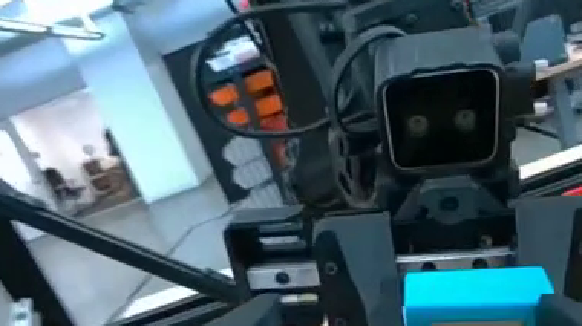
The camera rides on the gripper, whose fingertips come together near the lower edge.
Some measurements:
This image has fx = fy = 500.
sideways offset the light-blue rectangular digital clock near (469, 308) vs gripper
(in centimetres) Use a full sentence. I need to move sideways to line up with the light-blue rectangular digital clock near (469, 308), and the move is 1.3 cm to the right.
